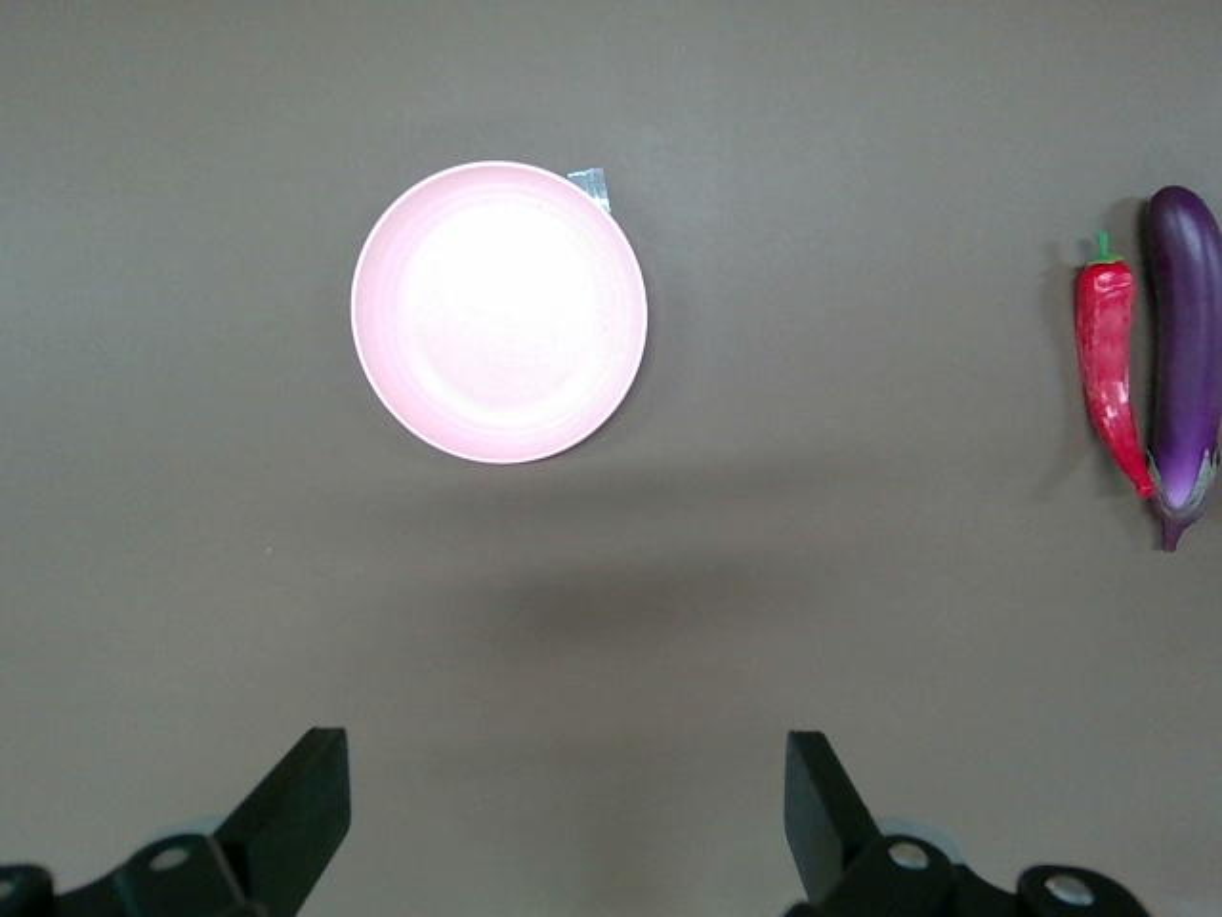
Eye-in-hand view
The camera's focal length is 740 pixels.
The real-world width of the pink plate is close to 19.5 cm.
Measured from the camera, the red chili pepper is 49.0 cm away.
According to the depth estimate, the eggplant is 47.7 cm from the camera.
